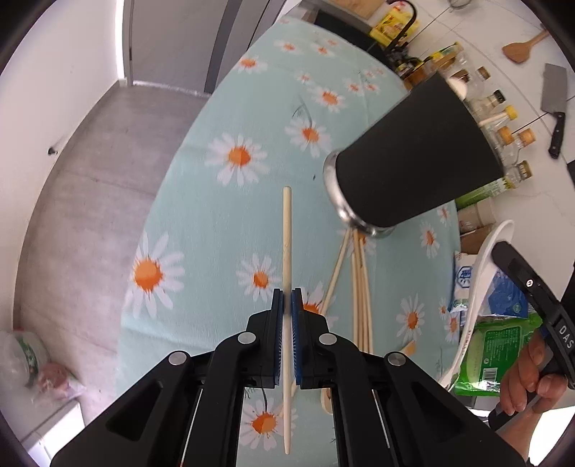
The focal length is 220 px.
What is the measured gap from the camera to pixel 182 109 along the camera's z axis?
1.133m

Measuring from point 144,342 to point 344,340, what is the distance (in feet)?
0.472

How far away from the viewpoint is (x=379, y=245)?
0.799ft

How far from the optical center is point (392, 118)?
151 mm

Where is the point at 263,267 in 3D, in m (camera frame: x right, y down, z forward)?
(-0.021, 0.022, 0.183)

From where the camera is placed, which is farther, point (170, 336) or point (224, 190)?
point (224, 190)

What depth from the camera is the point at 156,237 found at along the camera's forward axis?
0.500ft

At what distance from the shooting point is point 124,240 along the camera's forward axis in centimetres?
85.9

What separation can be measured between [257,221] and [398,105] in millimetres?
162

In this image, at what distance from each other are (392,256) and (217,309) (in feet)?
0.674

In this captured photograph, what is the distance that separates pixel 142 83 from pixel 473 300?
1888 mm

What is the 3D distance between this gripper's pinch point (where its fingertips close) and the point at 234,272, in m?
0.060

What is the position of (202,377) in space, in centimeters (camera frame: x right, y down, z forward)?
(-3.1, 4.9, 6.5)

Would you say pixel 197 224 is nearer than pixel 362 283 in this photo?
Yes

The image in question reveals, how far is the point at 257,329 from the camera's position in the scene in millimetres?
88

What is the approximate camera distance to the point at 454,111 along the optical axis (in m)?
0.099

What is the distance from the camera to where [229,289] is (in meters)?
0.166

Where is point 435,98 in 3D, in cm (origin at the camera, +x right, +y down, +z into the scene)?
(10.4, -10.1, 10.7)

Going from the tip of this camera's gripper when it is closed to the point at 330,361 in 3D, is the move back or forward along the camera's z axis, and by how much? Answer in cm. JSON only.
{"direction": "back", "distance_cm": 5.9}

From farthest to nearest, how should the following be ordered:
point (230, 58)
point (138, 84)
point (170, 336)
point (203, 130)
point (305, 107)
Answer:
1. point (138, 84)
2. point (230, 58)
3. point (305, 107)
4. point (203, 130)
5. point (170, 336)

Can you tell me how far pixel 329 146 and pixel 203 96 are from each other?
4.779 ft

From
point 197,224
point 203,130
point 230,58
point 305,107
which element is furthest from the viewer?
point 230,58

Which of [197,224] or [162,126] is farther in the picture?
[162,126]

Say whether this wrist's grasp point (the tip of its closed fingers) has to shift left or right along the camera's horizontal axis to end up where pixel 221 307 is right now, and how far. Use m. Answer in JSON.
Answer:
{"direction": "left", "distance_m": 0.052}

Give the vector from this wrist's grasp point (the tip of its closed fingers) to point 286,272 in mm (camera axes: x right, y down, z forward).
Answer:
(-1, -16, 0)

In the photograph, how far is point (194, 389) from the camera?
6.2 centimetres

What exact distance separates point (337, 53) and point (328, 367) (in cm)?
57.7
